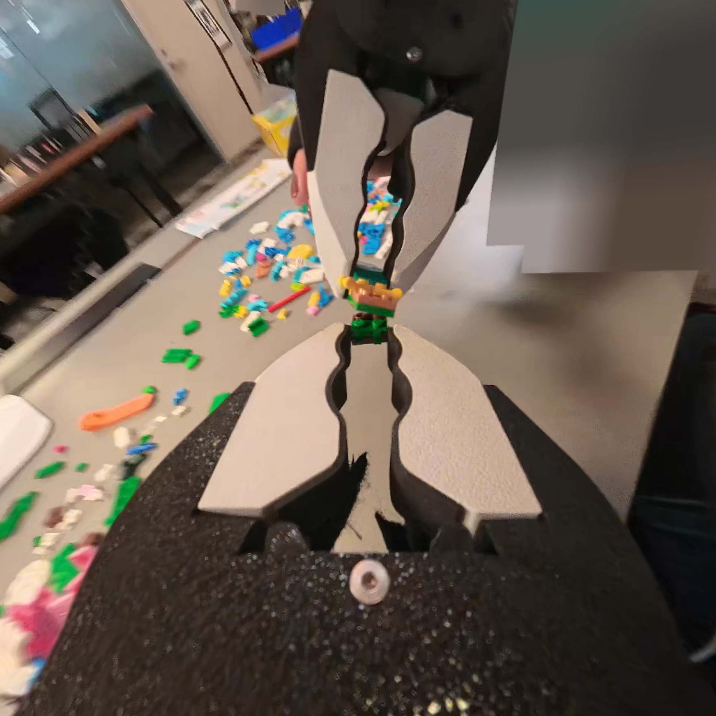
camera proximity the orange plate @ x=372, y=297 vs the booklet @ x=237, y=200	the orange plate
the grey table @ x=526, y=363 depth value	7.6 inches
nearest to cam (pixel x=714, y=557|pixel x=230, y=295)	pixel x=714, y=557
pixel x=385, y=394 depth	8.6 inches
farther object (pixel x=258, y=546 | pixel x=343, y=202)	pixel x=343, y=202
